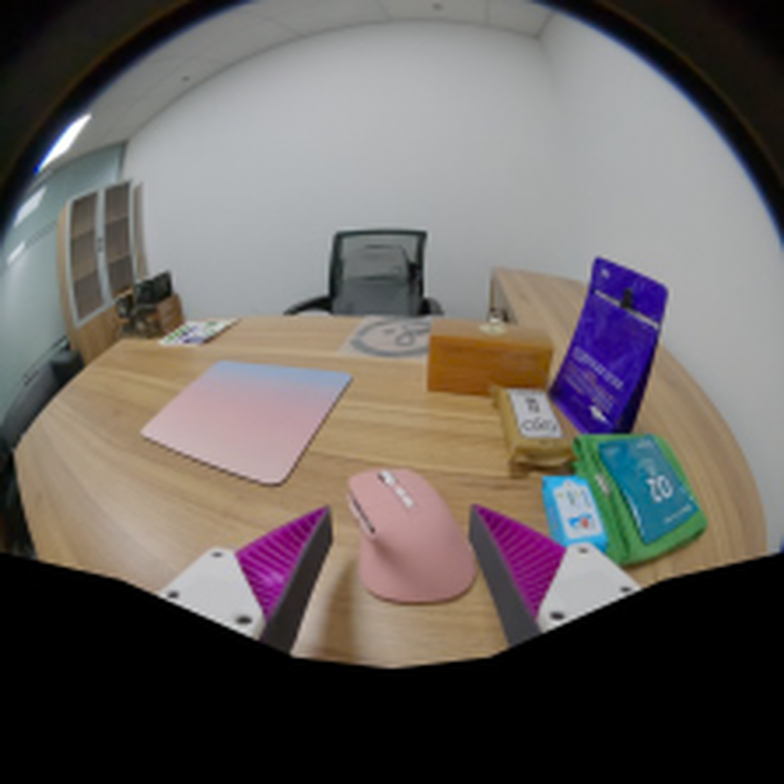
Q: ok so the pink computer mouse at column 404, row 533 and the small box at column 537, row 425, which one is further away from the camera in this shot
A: small box
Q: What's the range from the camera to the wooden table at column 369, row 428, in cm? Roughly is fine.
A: 33
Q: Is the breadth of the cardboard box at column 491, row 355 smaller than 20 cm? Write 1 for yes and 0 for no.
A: 1
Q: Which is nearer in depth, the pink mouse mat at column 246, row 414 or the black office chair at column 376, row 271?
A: pink mouse mat
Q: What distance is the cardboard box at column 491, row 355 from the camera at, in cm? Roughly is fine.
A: 34
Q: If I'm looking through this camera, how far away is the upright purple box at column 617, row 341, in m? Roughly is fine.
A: 0.26
